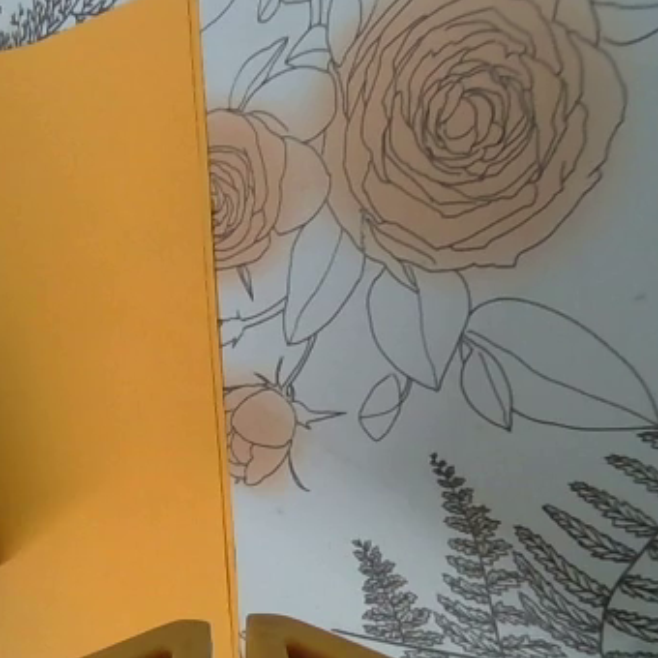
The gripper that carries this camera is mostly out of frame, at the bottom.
Query: to point at the orange paper sheet seen at (39, 190) how must the gripper move in left right and up down
Result: left: 1.5 in / up: 1.5 in
Query: Forward distance along the approach axis, fingertips to the orange paper sheet seen at (39, 190)?
Result: 3.5 in
